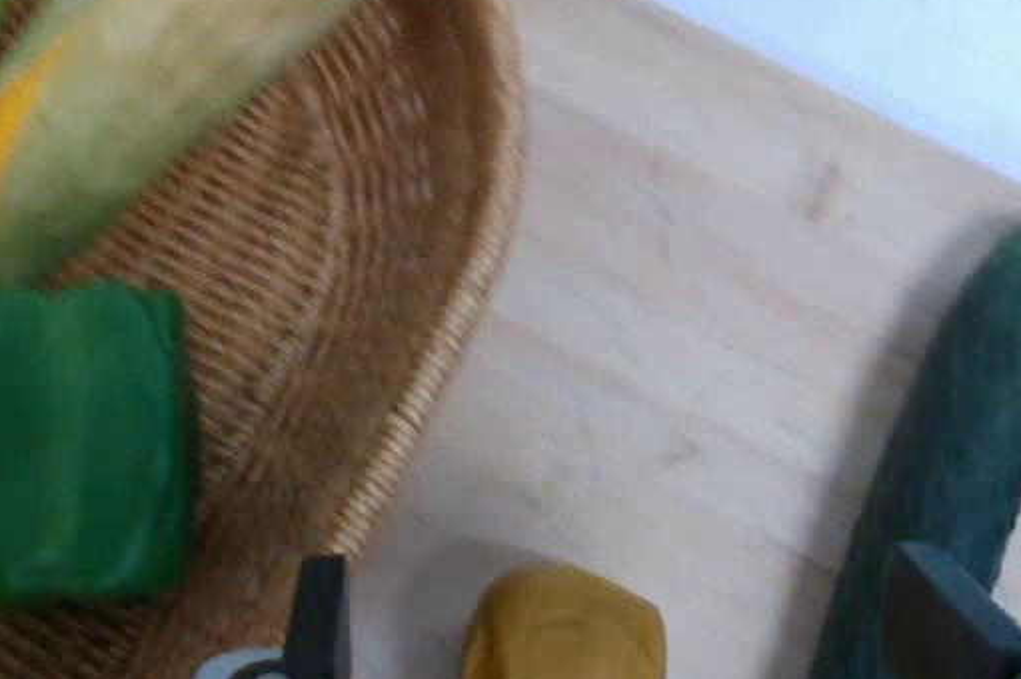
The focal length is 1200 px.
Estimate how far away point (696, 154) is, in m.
0.380
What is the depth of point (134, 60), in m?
0.289
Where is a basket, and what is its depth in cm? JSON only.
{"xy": [330, 238], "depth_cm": 35.6}
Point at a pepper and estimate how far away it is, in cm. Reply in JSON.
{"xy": [56, 410], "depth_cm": 27.8}
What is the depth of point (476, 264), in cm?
28.8
